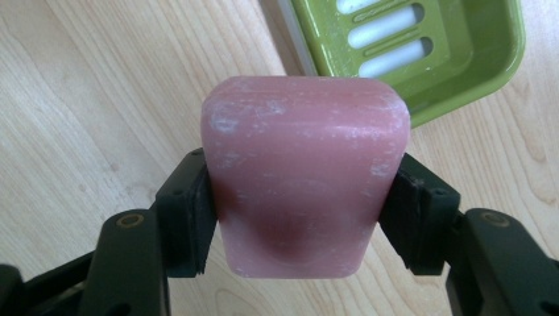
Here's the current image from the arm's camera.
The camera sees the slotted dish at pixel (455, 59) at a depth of 148 mm.
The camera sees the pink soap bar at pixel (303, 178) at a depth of 70 mm.
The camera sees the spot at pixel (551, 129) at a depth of 177 mm.
